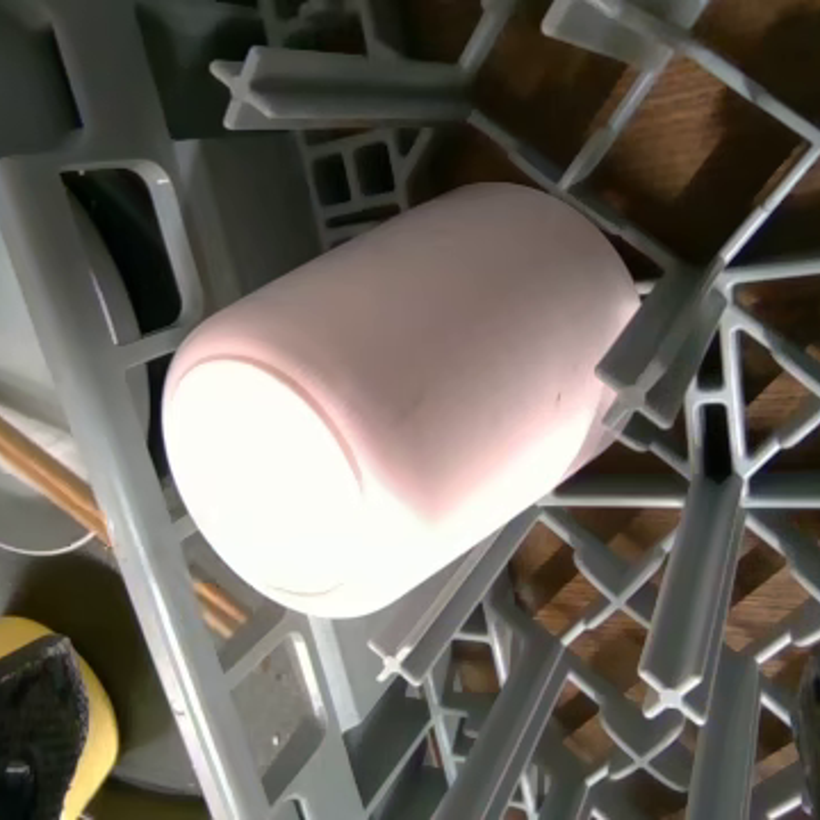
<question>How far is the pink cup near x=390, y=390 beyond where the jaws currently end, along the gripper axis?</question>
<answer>Something like 1.3 in.</answer>
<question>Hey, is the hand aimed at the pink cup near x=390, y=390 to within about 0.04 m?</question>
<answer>Yes</answer>
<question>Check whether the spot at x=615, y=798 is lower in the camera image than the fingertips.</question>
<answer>Yes.</answer>
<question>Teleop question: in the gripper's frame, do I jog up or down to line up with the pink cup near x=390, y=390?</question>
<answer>It's up in the gripper's frame.</answer>
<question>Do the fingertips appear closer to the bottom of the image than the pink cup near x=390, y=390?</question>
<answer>Yes.</answer>
